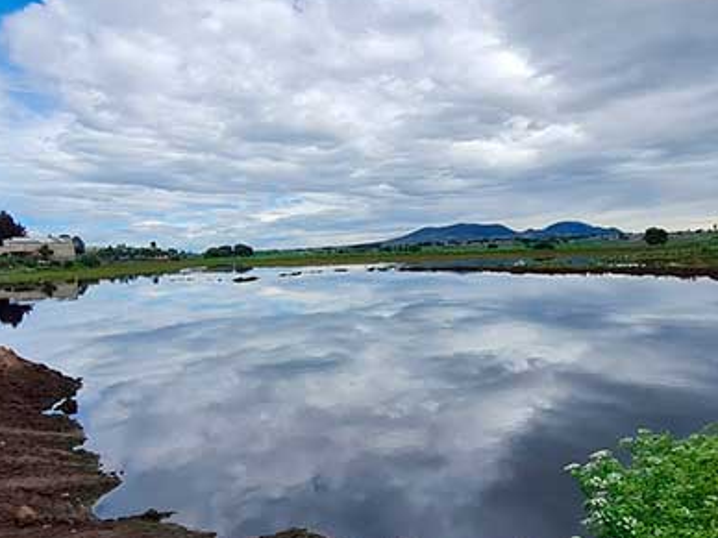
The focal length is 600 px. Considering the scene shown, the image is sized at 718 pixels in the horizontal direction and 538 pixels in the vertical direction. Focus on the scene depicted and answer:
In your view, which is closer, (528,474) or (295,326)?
(528,474)

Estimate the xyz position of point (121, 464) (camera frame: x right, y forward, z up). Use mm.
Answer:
(-4965, 12340, -4134)

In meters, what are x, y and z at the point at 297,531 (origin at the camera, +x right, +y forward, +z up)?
(-0.94, 8.88, -4.01)

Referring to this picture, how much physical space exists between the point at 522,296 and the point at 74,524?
43836mm

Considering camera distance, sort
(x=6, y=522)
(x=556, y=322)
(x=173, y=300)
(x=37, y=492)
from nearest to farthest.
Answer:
(x=6, y=522)
(x=37, y=492)
(x=556, y=322)
(x=173, y=300)

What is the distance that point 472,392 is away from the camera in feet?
58.7

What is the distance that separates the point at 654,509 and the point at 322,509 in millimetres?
6408

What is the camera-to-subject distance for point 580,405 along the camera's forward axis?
16093mm

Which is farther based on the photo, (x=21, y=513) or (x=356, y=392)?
(x=356, y=392)

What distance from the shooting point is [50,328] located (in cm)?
3533

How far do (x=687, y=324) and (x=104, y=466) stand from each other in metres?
28.1

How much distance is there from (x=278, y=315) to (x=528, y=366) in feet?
73.1

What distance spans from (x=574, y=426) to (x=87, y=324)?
31547 mm

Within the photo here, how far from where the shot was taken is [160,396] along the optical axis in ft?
60.5

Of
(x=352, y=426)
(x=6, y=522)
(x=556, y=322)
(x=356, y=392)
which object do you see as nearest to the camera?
(x=6, y=522)

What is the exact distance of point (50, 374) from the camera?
19.4m

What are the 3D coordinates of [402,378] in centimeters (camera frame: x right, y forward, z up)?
(147, 2009, -374)

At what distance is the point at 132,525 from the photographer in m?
9.06

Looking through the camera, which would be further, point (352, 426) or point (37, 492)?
point (352, 426)

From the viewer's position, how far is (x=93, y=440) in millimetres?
13923

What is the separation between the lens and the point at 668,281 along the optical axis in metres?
59.7

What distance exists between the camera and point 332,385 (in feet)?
63.8

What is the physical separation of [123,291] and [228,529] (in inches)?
2464
